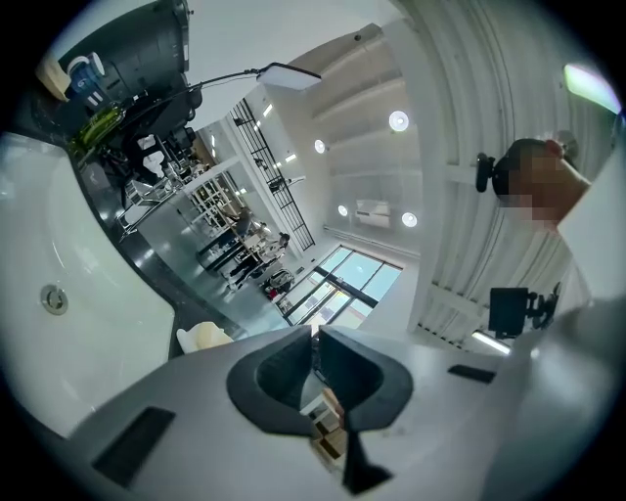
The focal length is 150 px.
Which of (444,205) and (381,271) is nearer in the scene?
(444,205)

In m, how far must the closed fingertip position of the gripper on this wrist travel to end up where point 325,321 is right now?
5.56

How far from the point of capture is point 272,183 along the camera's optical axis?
5.85 metres

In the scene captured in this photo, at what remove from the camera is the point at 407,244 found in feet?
17.78

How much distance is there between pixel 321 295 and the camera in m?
5.91

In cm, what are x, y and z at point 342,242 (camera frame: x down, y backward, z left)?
(-46.8, -725.4, -139.2)

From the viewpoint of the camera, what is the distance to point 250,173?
16.652ft

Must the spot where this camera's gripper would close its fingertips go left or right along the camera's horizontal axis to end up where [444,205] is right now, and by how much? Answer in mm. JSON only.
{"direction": "right", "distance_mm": 1421}

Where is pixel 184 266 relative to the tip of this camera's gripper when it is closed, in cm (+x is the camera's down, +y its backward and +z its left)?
(13.5, -137.4, 163.5)

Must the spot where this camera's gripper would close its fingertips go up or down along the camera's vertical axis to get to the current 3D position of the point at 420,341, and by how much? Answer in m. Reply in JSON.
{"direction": "down", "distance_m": 2.372}

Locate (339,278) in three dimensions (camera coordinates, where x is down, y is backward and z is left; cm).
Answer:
(113.2, -609.7, -105.2)

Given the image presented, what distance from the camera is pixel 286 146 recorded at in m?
5.93

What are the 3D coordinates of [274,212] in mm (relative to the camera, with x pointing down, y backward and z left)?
(-1664, -6089, 1735)

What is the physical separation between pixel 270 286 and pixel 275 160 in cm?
573.3

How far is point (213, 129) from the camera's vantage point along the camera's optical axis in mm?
4392

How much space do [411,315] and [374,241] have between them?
3.72 m

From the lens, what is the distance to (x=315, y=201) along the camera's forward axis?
23.818 ft

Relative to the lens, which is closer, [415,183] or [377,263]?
[415,183]

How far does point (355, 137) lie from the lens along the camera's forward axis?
472.9 centimetres

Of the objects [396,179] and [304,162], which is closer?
[396,179]

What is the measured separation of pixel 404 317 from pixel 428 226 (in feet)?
11.15

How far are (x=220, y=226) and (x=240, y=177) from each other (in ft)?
7.66

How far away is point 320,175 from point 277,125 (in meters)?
3.08

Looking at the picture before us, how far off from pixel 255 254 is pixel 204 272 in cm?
91.7

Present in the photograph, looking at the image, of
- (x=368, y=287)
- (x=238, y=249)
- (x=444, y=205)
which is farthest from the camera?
(x=368, y=287)

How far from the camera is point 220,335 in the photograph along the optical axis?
21.8 centimetres

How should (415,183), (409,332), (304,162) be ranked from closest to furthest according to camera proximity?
(409,332) < (415,183) < (304,162)
